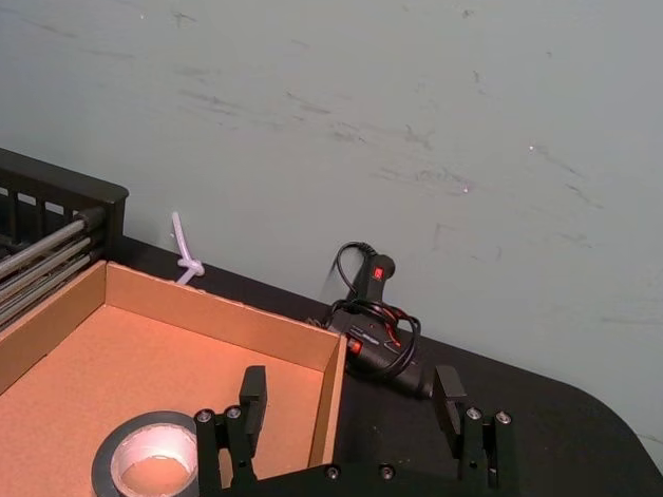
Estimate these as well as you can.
Which of the two, the point at (240, 199) or the point at (581, 22), is further from the camera? the point at (240, 199)
Has the point at (107, 466) got more than 9.9 cm of space between it and the camera? Yes or no? yes
How far does the camera sit from the point at (629, 483), in centimeters? 32.0 cm
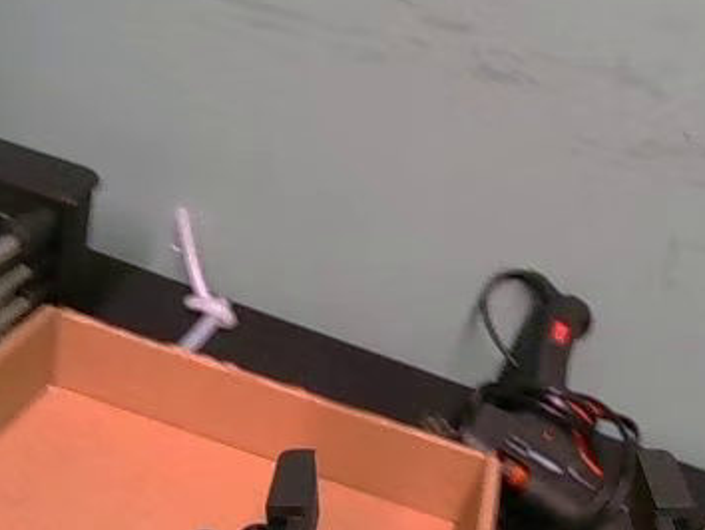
Which of the two, the point at (235, 333) or the point at (16, 329), is further from the camera? the point at (235, 333)
Has the point at (550, 50) got more than 20 cm of space between it and the camera? Yes or no? yes
How far does the camera sit from the point at (590, 345), in centimeters? 40.1 cm
